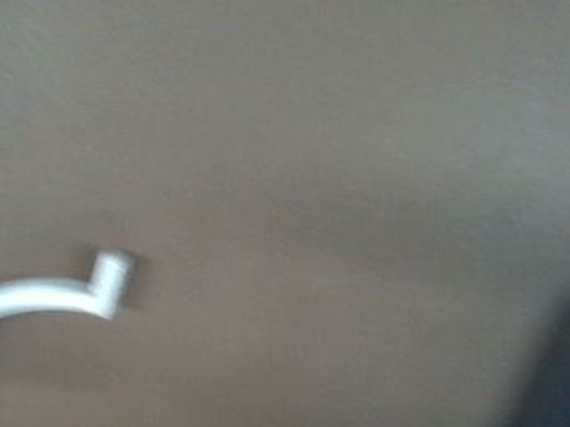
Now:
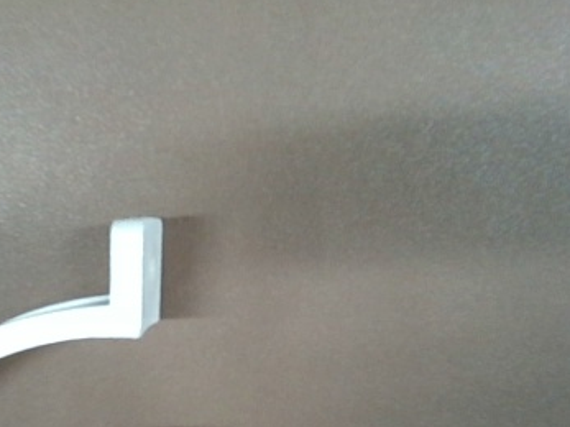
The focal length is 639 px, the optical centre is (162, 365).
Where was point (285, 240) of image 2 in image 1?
[190, 279]
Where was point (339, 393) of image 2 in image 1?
[200, 365]
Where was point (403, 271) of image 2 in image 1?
[246, 311]
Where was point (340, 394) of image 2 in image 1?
[200, 366]
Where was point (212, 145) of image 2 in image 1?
[165, 220]
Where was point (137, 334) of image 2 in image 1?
[103, 311]
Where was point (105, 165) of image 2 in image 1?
[106, 213]
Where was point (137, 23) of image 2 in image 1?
[142, 147]
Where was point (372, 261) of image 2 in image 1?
[232, 301]
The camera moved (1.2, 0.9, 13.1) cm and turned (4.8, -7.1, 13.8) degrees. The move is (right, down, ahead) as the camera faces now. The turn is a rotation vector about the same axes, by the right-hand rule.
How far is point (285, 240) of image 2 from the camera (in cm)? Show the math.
Same point in image 1: (190, 279)
Lens distortion: small
Without the rotation = (190, 279) rotated by (-4.8, 7.1, -13.8) degrees = (254, 318)
Shift in y = 318 - 240 = 78 px
Pixels from centre = 318 - 365 = -47 px
Depth = (focal length * move down - pixels from centre * move ahead) / shift = (639 * 0.9 - (-47) * 13.1) / 78 = (575.1 - (-615.7)) / 78 = 1190.8 / 78 = 15.3 cm
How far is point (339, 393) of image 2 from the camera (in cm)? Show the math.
Same point in image 1: (200, 365)
Lens distortion: small
Without the rotation = (200, 365) rotated by (-4.8, 7.1, -13.8) degrees = (285, 400)
Shift in x = 285 - 339 = -54 px
Pixels from centre = 285 - 162 = 123 px
Depth = (focal length * move right - pixels from centre * move ahead) / shift = (639 * 1.2 - 123 * 13.1) / (-54) = (766.8 - 1611.3) / (-54) = -844.5 / (-54) = 15.6 cm
